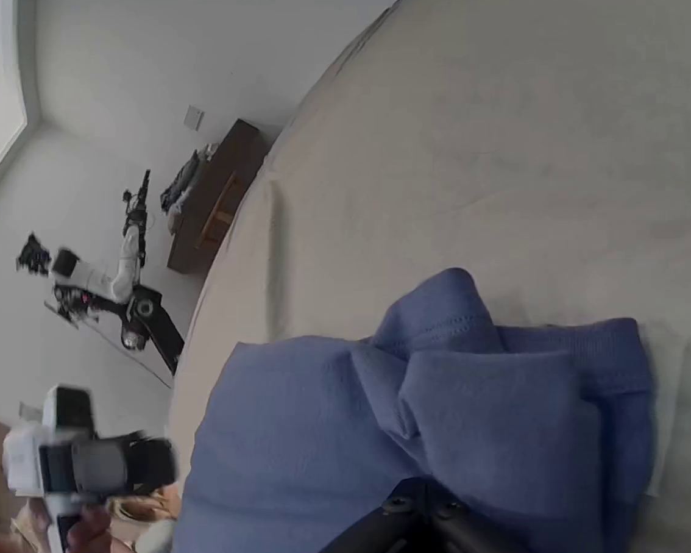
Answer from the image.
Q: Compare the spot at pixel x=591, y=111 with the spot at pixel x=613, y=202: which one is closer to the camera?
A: spot at pixel x=613, y=202
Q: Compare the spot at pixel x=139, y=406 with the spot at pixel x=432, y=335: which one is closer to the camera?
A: spot at pixel x=432, y=335
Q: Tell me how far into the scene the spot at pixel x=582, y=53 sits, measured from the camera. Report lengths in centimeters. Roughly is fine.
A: 13
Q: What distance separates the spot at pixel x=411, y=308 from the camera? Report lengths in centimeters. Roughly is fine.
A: 12
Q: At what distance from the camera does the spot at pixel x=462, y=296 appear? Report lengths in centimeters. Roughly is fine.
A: 11
